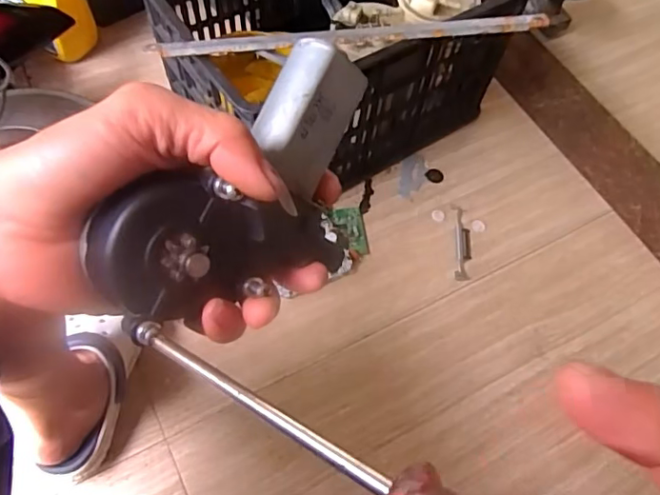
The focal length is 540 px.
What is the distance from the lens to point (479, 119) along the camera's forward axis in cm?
98.5

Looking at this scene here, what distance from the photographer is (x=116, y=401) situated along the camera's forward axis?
2.235 ft

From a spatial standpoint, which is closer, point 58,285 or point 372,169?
point 58,285

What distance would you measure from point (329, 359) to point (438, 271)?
8.65 inches

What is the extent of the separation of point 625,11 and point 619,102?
289mm

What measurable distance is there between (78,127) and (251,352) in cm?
60.4

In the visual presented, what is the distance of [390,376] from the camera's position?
73.8 centimetres

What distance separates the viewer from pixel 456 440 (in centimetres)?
72.9

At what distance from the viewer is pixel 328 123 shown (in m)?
0.236

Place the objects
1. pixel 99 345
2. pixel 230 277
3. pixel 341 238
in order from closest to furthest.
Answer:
pixel 230 277 → pixel 99 345 → pixel 341 238

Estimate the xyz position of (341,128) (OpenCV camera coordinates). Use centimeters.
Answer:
(0.5, -5.3, 24.0)

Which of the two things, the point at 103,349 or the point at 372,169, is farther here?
the point at 372,169

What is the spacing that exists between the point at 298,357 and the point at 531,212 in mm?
443

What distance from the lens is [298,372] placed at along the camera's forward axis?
751 mm

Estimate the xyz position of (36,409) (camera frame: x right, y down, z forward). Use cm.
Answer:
(-30.4, 16.8, 55.8)

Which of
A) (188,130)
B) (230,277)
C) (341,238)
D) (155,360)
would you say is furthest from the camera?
(341,238)

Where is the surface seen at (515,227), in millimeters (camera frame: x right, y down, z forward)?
(299, -31, 866)

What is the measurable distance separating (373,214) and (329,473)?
0.399 meters

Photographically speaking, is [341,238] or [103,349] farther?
[341,238]

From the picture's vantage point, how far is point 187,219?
210mm

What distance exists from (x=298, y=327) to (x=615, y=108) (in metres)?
0.736

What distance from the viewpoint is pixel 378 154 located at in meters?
0.937

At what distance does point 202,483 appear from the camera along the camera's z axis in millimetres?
685
